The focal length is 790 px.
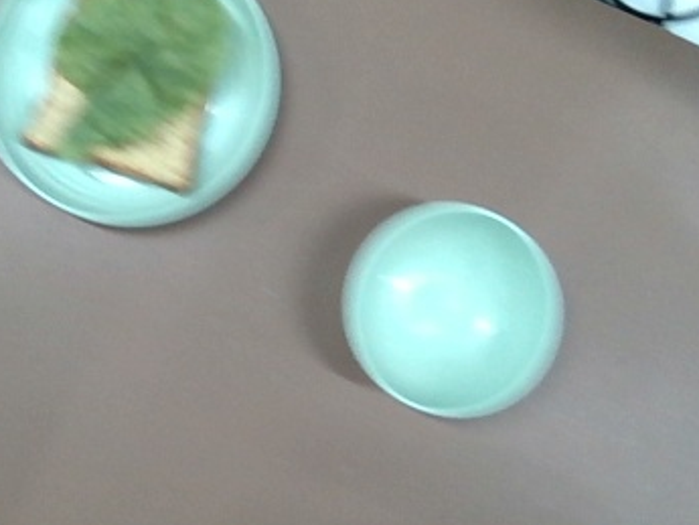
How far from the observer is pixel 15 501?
1.701 ft

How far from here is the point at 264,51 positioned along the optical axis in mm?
537

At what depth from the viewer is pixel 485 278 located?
0.553 m

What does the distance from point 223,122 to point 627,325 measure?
32.1cm

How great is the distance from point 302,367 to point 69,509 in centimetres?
19.1

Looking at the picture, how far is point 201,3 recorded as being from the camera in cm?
52.7

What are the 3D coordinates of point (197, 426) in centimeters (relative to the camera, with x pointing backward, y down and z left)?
(-53.9, 11.5, 10.7)

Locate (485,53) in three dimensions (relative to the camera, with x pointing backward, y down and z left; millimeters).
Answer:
(-580, -148, -95)

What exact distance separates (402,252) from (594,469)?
21.2cm

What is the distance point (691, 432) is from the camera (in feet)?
1.923

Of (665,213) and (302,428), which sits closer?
(302,428)

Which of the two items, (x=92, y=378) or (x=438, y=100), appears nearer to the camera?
(x=92, y=378)

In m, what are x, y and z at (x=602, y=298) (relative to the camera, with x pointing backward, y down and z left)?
(-0.582, 0.027, -0.180)

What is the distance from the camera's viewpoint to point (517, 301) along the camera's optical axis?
1.781 feet

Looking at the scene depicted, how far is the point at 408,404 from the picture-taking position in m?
0.560

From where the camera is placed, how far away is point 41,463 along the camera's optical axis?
52.2 centimetres

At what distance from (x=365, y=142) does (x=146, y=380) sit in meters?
0.227

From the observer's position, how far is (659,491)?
22.86 inches

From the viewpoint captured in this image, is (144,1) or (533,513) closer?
(144,1)

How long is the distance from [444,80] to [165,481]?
13.61 inches

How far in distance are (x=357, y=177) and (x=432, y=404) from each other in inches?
6.56
